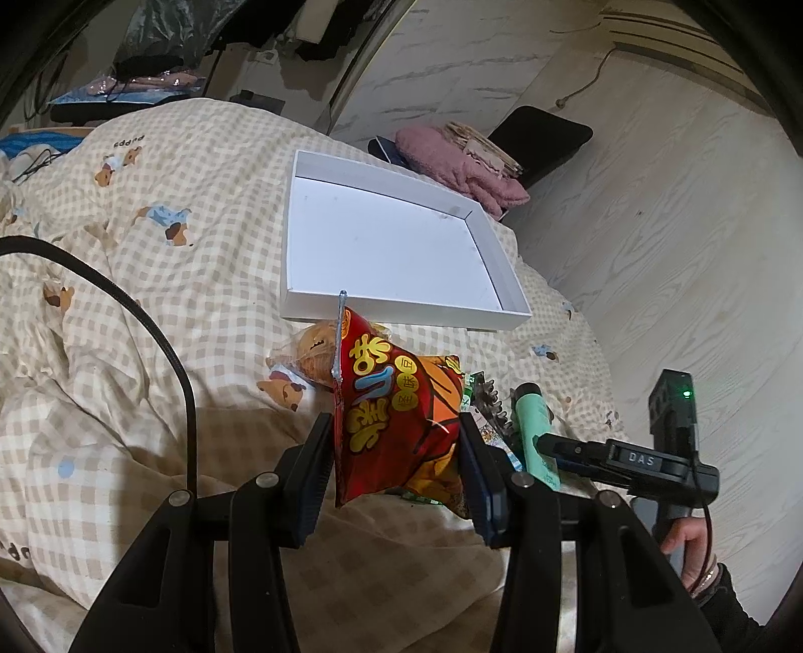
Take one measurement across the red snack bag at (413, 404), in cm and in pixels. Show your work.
Actual size ≈ 4.3 cm
Edges: (334, 404), (459, 405)
Size in pixels = √((459 − 334)² + (405 − 404)²) = 125 px
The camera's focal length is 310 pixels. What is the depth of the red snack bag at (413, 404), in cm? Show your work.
Distance = focal length × actual size / size in pixels = 310 × 4.3 / 125 = 10.7 cm
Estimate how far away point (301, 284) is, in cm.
26.0
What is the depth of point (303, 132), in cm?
34.5
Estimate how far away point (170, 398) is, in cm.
15.5
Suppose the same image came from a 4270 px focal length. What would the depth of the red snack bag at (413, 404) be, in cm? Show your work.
Distance = focal length × actual size / size in pixels = 4270 × 4.3 / 125 = 146.9 cm
